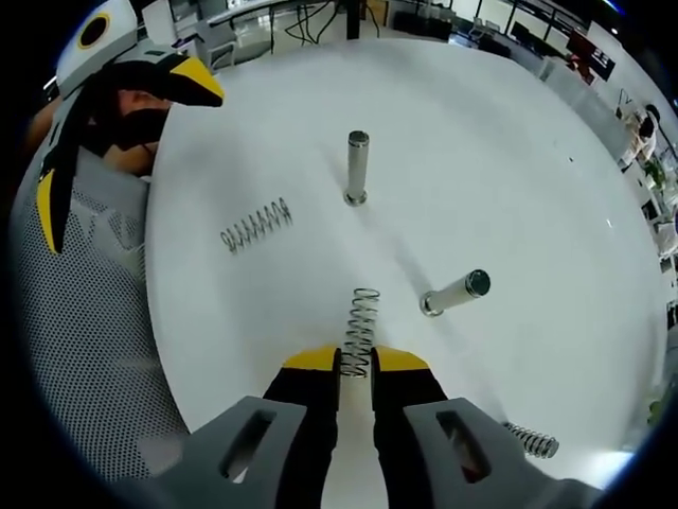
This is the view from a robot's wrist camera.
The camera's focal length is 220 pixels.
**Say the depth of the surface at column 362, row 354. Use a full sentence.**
The surface at column 362, row 354 sits 12.0 centimeters from the camera.

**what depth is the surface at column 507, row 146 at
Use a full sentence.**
Looking through the camera, the surface at column 507, row 146 is about 20.3 centimeters away.

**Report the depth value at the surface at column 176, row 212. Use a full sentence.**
The picture puts the surface at column 176, row 212 at a depth of 15.9 centimeters.

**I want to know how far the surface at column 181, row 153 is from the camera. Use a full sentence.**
Looking through the camera, the surface at column 181, row 153 is about 19.1 centimeters away.

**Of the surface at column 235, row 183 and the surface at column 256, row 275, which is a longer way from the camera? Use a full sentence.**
As for the surface at column 235, row 183 and the surface at column 256, row 275, the farther away is the surface at column 235, row 183.

